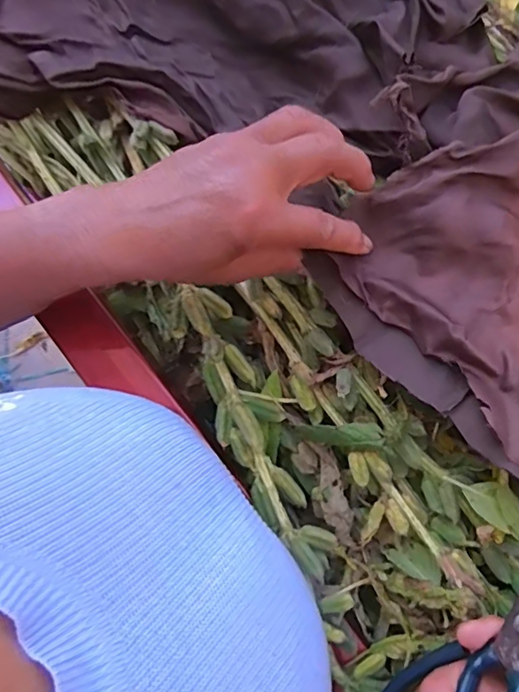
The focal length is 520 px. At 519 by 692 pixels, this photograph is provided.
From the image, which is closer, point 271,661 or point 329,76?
point 271,661

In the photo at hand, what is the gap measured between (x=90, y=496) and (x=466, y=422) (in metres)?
0.19

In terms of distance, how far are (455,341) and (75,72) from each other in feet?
1.04

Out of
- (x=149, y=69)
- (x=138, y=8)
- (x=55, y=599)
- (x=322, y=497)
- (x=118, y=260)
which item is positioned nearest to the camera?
(x=55, y=599)

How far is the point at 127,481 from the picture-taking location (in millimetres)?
265

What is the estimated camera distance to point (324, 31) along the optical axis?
1.151ft

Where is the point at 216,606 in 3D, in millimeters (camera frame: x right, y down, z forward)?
(-15, 116, 239)

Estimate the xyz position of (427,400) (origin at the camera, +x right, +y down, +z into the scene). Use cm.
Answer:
(9.6, 3.2, 27.9)

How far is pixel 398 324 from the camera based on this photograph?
301 mm

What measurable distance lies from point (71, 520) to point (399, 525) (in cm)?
17.2

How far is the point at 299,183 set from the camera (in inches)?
11.22

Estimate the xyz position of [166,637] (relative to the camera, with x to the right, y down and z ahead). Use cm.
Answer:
(-3.4, 11.9, 22.4)

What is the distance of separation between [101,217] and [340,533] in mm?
224

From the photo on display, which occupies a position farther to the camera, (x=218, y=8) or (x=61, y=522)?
(x=218, y=8)

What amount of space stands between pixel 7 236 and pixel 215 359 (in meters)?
0.12

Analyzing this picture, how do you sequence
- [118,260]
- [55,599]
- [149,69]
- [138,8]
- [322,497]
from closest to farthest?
[55,599] < [118,260] < [322,497] < [149,69] < [138,8]

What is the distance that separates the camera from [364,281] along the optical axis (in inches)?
12.34

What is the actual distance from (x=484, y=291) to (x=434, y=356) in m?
0.05

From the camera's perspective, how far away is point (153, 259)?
11.46 inches

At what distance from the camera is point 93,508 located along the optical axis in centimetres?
24.9

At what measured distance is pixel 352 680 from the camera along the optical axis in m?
0.28

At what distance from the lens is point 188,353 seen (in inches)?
16.84

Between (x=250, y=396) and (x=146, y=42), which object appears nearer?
(x=250, y=396)
